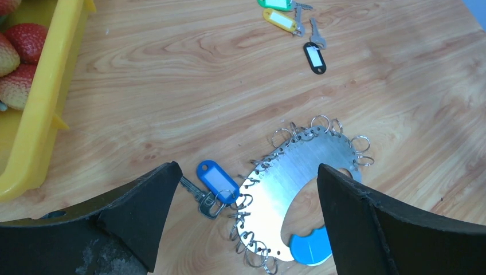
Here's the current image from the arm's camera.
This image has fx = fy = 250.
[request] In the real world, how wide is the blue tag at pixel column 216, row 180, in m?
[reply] 0.021 m
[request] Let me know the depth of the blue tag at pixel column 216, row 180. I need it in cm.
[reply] 23.5 cm
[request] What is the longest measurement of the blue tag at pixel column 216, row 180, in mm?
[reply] 48 mm
